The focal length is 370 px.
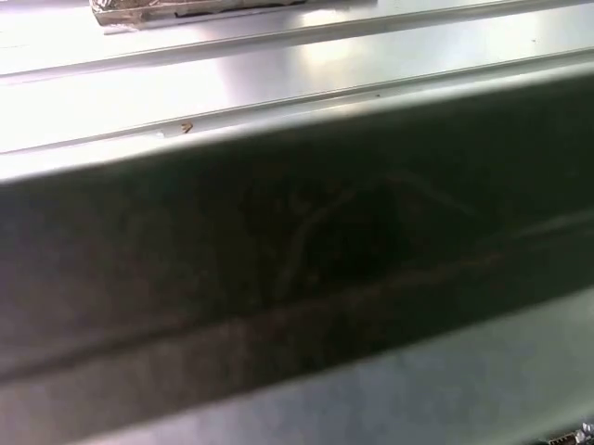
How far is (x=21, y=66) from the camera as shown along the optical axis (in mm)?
177

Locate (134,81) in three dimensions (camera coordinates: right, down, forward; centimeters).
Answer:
(-8.4, -7.5, 18.7)

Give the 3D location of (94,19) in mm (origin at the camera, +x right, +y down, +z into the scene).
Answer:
(-106, -108, 189)

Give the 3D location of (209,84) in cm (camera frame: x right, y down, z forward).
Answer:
(-4.7, -7.6, 19.6)

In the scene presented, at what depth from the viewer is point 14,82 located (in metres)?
0.176

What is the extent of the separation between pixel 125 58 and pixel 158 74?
0.058ft

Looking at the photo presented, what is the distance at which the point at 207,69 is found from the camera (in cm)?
19.6

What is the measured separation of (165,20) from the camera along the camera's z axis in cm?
19.5

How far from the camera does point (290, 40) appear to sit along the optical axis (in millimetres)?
206

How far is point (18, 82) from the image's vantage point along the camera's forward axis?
0.177 m

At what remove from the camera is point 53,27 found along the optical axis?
0.184m

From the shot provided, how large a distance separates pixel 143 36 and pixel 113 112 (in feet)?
0.146

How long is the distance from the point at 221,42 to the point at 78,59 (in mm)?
73

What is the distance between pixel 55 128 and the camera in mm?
178

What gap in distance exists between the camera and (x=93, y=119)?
0.182 metres
